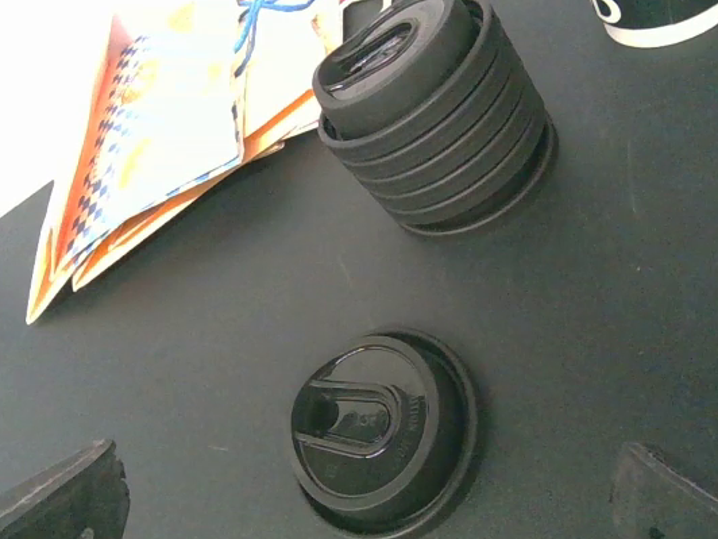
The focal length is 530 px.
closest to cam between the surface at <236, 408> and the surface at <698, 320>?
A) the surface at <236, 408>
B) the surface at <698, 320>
B

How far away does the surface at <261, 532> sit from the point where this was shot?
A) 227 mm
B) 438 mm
A

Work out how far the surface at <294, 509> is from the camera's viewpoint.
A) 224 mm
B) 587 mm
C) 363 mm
A

